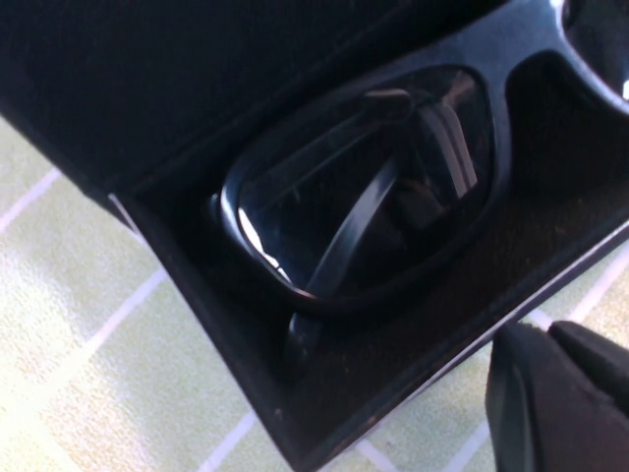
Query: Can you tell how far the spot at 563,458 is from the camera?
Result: 6.5 centimeters.
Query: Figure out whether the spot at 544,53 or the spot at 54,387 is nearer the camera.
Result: The spot at 544,53.
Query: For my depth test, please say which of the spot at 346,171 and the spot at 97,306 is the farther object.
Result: The spot at 97,306.
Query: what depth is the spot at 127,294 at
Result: 14.9 centimeters.
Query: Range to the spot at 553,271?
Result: 10.1 centimeters.
